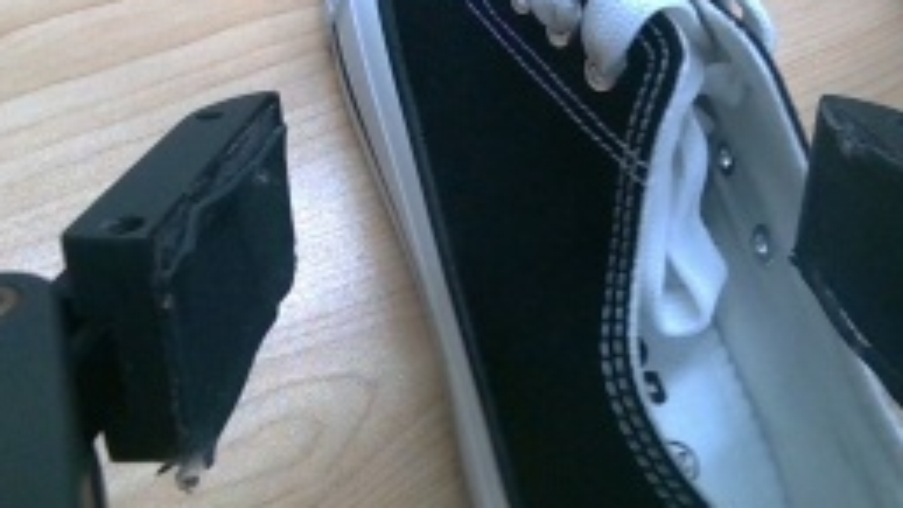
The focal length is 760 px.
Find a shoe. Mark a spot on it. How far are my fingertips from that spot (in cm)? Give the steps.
Where the fingertips would meet: at (534, 121), depth ≈ 10.8 cm
Shoe: at (512, 5), depth ≈ 16.5 cm
Ahead = object depth - fingertip depth = 16.5 - 10.8 = 5.7 cm
Right of the fingertips ≈ -0.2 cm
Down from the fingertips ≈ -2.8 cm
Distance = √(ahead² + right² + down²) = √(5.7² + (-0.2)² + (-2.8)²) = 6.4 cm
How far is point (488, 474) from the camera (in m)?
0.154
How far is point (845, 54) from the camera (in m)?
0.264
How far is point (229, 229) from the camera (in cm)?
8.4
